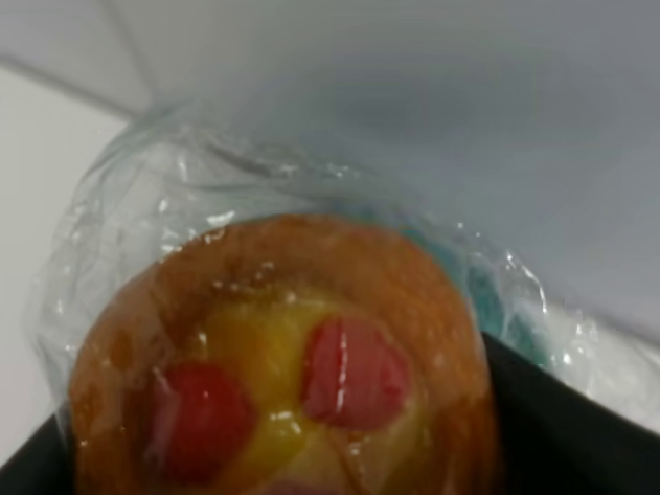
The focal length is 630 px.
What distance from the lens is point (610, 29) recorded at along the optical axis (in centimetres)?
15.1

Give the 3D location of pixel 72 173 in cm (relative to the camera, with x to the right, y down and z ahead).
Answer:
(-14.7, -4.2, 36.4)

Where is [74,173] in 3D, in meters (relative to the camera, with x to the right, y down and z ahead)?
(-0.146, -0.042, 0.364)

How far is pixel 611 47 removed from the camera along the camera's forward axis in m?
0.15

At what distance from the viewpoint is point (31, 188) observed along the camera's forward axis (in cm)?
35.8

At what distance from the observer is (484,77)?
0.607 ft

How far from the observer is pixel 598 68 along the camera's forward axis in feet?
0.53

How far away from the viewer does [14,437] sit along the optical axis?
30.2 centimetres

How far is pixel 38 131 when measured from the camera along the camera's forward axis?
1.247ft

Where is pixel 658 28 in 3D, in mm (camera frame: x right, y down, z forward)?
(74, -50, 144)

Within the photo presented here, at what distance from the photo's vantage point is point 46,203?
35.3cm

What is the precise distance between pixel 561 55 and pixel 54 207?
285 mm

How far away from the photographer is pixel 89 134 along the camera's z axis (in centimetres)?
37.8
